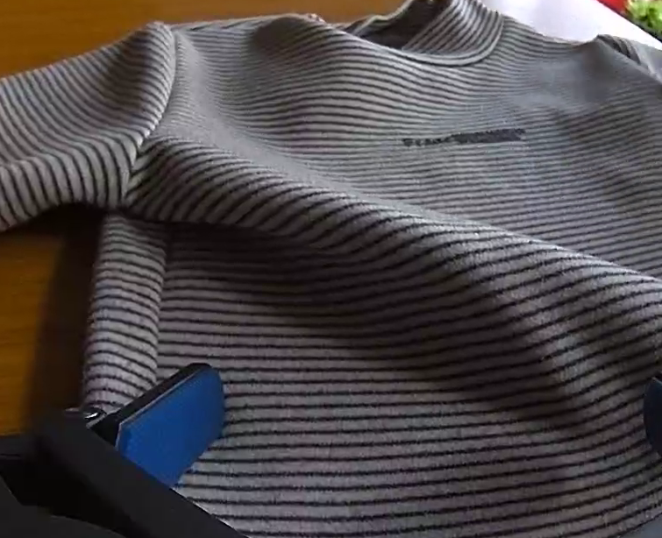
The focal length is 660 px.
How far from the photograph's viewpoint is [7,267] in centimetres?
19.4

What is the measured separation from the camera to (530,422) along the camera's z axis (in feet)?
0.520

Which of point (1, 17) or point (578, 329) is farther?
point (1, 17)

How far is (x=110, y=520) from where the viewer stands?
7.9cm

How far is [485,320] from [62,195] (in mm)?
130

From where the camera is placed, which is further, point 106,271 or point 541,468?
point 106,271

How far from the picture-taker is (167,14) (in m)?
0.368

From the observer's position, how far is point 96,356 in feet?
0.503

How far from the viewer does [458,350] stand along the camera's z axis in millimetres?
168

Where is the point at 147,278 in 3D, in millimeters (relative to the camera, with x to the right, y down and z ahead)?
(-52, 3, 181)

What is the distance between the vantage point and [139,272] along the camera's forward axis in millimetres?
182

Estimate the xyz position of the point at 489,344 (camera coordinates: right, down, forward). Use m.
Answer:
(0.040, 0.020, 0.165)

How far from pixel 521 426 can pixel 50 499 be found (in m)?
0.113

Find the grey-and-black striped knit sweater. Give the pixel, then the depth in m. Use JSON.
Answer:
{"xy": [431, 252], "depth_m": 0.170}

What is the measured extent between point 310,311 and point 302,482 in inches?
2.01

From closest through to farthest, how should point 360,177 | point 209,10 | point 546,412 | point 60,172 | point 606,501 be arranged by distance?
1. point 606,501
2. point 546,412
3. point 60,172
4. point 360,177
5. point 209,10

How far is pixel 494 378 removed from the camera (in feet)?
0.537

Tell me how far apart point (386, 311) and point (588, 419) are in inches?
2.37
